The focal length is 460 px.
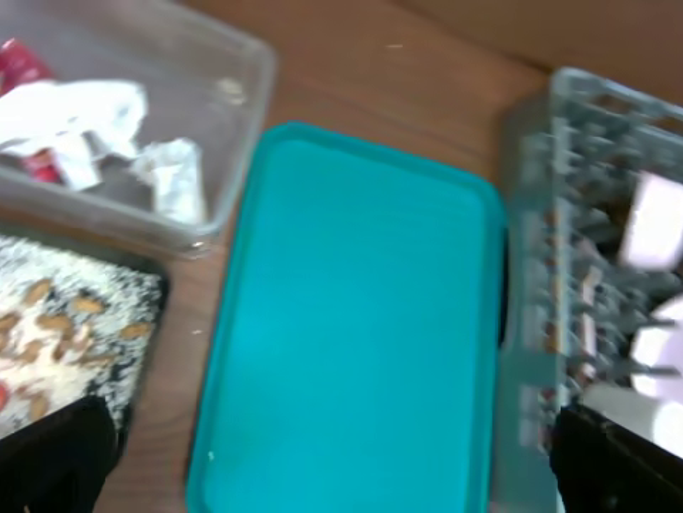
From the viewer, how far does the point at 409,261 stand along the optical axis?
1.721 ft

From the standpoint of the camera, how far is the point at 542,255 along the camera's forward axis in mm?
496

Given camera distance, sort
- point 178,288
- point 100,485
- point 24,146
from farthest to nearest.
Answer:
point 178,288 → point 24,146 → point 100,485

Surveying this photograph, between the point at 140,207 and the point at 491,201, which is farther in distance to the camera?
the point at 491,201

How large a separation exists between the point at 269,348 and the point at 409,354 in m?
0.152

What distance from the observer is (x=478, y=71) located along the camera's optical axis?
2.037 feet

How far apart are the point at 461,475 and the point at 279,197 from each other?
13.92 inches

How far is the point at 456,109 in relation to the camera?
1.955 ft

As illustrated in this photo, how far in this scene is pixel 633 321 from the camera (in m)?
0.538

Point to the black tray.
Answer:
[150,287]

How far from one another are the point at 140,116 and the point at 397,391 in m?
0.380

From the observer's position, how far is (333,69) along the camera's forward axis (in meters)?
0.549

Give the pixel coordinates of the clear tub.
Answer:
(226,77)

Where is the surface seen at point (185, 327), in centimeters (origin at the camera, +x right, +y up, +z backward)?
(-14.8, -6.7, -43.7)

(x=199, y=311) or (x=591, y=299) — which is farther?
(x=591, y=299)

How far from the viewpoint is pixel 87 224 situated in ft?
1.350

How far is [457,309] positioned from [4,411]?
0.444 meters

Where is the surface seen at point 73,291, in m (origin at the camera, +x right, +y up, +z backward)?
(-0.241, -0.031, -0.409)

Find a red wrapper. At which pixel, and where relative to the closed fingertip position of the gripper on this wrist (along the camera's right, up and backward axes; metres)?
(13, 64), offset (-0.290, 0.205, -0.309)

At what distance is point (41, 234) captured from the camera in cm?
41.1
